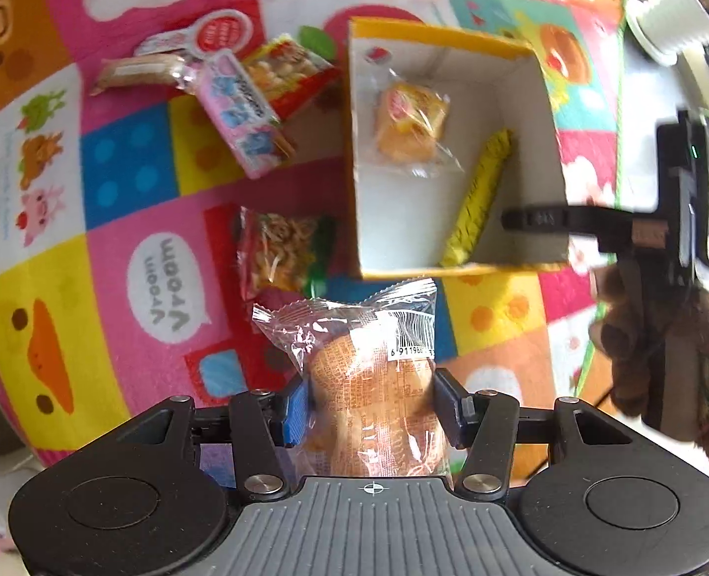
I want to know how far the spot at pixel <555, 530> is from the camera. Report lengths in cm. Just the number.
4.3
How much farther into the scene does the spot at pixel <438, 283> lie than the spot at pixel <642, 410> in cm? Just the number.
14.2
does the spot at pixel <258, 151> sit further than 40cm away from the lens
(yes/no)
No
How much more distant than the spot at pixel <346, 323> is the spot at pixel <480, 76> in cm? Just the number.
14.8
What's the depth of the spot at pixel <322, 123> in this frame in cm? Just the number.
29.4
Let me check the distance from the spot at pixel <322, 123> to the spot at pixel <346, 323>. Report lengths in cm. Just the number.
22.4
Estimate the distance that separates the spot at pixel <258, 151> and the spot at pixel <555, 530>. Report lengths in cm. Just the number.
29.0
